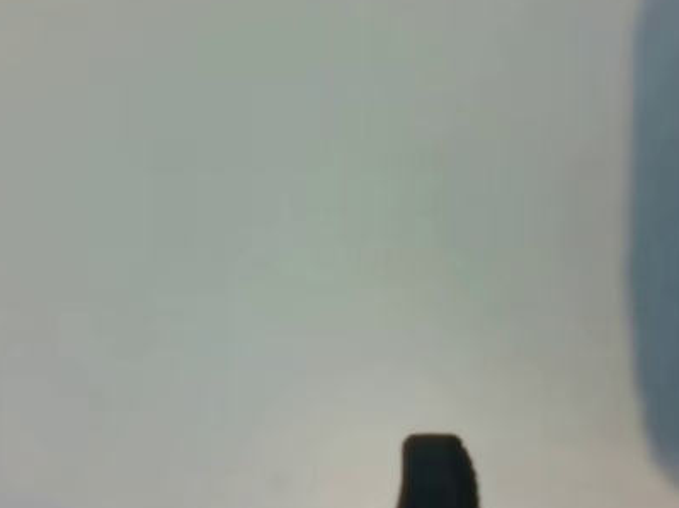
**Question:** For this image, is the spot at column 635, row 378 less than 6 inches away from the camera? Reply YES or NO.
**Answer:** NO.

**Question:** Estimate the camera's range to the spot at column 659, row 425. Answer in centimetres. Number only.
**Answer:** 29.0

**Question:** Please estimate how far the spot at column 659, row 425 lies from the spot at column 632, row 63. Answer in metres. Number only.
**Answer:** 0.116

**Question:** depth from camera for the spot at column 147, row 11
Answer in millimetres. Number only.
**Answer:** 229

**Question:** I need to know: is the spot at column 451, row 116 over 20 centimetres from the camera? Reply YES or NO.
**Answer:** YES.

